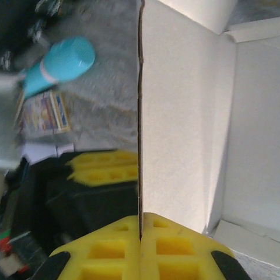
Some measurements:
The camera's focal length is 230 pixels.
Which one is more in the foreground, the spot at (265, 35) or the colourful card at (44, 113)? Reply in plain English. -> Of the colourful card at (44, 113) and the spot at (265, 35), the one nearer the lens is the spot at (265, 35).
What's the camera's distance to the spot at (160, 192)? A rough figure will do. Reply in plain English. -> Looking through the camera, the spot at (160, 192) is about 6 in away.
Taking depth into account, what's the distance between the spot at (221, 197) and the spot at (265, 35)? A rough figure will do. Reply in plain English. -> The spot at (265, 35) lies at a distance from the spot at (221, 197) of about 6 in.
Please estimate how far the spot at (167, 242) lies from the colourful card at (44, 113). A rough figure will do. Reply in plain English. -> A straight line from the spot at (167, 242) to the colourful card at (44, 113) would be 13 in long.
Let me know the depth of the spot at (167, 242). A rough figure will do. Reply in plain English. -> The spot at (167, 242) is at a depth of 3 in.
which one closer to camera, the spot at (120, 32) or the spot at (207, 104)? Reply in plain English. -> Looking at the spot at (120, 32) and the spot at (207, 104), what sits nearer the lens is the spot at (207, 104).
